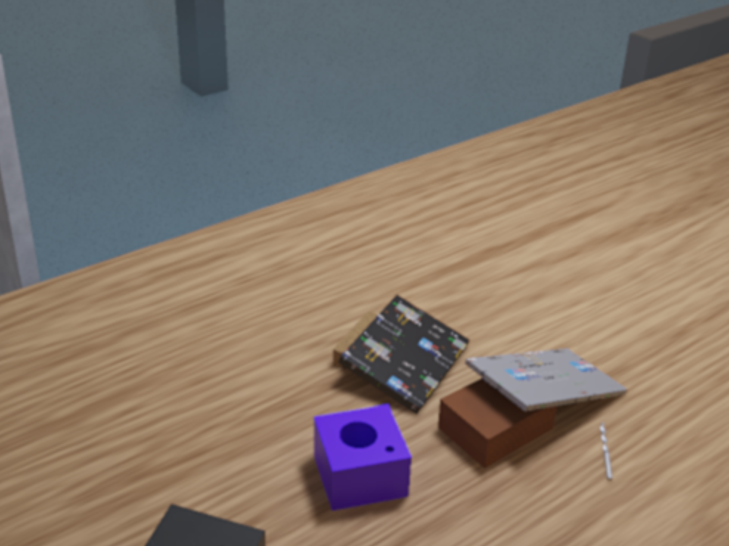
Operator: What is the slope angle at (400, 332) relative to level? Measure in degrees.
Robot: 17
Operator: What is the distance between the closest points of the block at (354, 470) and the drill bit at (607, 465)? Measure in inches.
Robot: 7.4
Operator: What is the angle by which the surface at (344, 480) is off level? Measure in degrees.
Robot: 90
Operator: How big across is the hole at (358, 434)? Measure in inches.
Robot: 1.4
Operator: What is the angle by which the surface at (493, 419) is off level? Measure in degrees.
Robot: 0
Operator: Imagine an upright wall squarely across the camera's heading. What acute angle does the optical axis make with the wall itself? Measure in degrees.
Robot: 56
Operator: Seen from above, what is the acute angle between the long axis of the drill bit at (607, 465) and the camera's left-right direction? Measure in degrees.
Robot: 83
